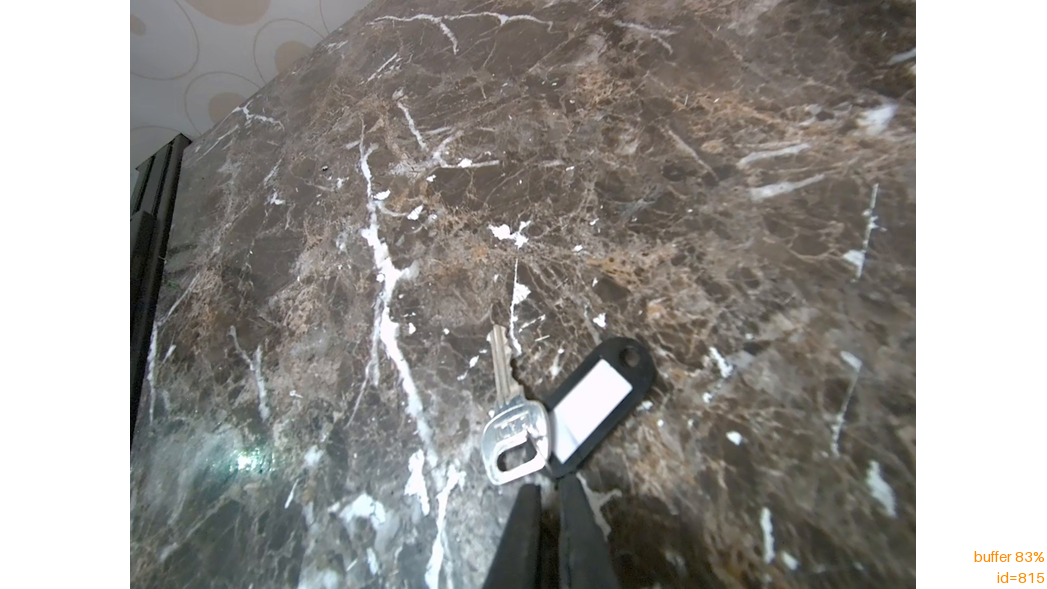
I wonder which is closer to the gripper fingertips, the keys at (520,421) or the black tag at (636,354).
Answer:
That would be the keys.
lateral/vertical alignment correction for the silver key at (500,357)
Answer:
It needs 2 cm left and 1 cm up.
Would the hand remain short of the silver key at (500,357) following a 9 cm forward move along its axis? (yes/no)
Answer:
No
